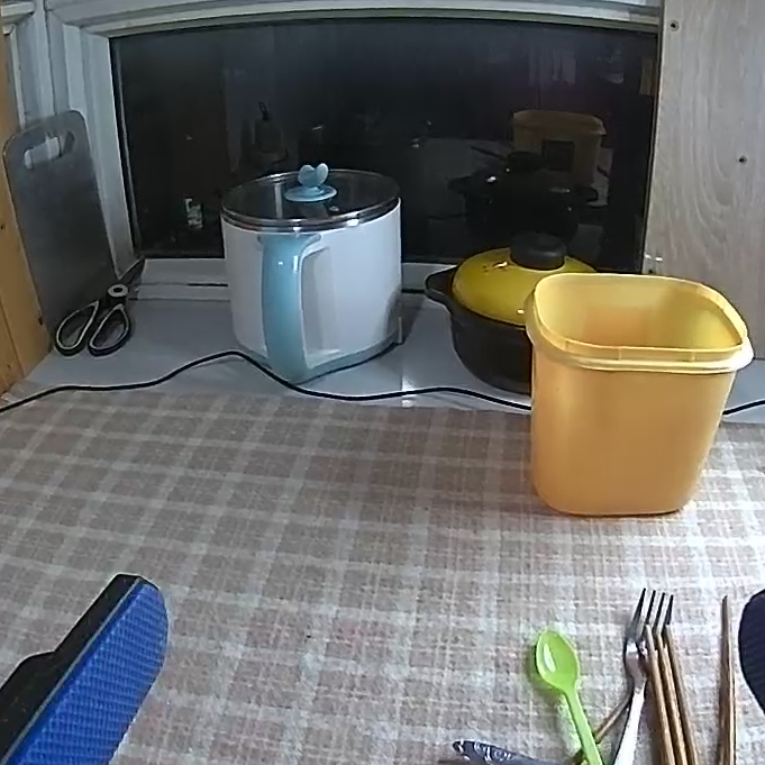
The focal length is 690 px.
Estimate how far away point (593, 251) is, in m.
0.777
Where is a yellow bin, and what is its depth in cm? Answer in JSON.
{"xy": [627, 411], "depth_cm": 41.8}
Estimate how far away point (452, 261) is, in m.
0.799
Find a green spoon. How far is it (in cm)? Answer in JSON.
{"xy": [588, 759], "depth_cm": 30.8}
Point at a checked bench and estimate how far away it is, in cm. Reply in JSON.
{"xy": [329, 557], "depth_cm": 44.0}
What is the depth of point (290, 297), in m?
0.544
